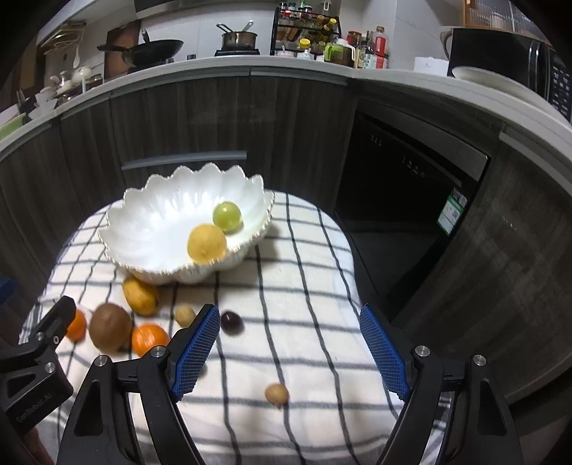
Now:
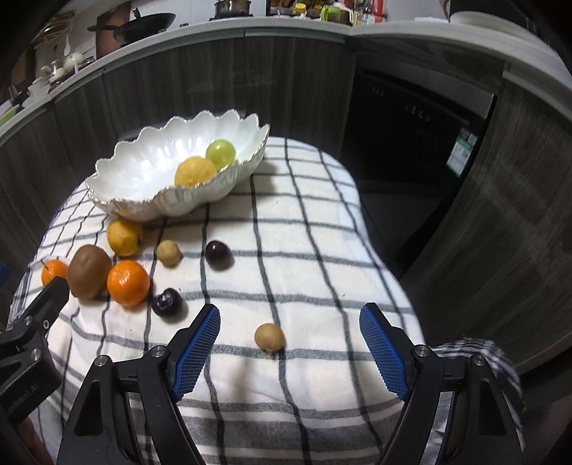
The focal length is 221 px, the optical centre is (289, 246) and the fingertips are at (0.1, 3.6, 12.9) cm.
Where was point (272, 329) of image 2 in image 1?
[279, 388]
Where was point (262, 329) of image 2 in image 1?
[272, 388]
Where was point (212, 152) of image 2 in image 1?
[219, 214]
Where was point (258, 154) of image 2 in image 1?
[265, 230]
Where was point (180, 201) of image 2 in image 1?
[196, 274]
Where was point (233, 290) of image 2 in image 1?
[245, 354]
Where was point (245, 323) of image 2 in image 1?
[256, 381]
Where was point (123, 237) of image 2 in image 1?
[143, 299]
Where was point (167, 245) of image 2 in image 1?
[184, 310]
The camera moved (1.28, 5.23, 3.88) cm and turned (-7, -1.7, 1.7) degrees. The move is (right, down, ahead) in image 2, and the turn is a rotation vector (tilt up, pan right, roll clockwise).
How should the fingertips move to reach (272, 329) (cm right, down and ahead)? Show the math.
In image 1: (279, 388)
Lens distortion: too large to triangulate
Depth ~ 15.9 cm
Right of the camera ~ -1.3 cm
Down from the camera ~ 6.3 cm
From the fingertips = (right, down, depth) - fingertips = (-1.3, 6.3, 15.9) - (0.1, 3.6, 12.9) = (-1.4, 2.7, 3.0) cm
Between the fingers? no
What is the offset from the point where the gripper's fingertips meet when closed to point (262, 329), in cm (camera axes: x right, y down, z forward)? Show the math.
In image 1: (272, 388)
Lens distortion: too large to triangulate
Depth ~ 15.9 cm
Right of the camera ~ -2.0 cm
Down from the camera ~ 6.3 cm
From the fingertips = (right, down, depth) - fingertips = (-2.0, 6.3, 15.9) - (0.1, 3.6, 12.9) = (-2.1, 2.7, 3.0) cm
Between the fingers? no
